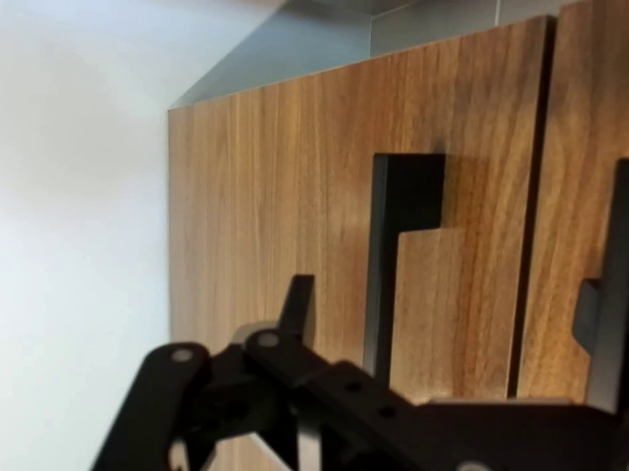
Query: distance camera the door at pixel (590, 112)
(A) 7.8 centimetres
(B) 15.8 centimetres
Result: B
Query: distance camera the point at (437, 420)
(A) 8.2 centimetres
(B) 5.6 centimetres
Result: A
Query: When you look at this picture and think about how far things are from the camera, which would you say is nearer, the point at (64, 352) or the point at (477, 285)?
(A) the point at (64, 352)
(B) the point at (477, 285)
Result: B
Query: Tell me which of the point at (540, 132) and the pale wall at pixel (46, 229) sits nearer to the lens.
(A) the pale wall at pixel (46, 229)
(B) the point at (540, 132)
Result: B
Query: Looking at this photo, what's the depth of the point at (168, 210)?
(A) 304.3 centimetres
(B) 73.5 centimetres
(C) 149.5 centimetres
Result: B
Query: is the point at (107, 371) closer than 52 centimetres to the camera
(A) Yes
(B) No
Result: B
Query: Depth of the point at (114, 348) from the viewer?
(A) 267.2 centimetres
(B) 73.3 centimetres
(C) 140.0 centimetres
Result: B
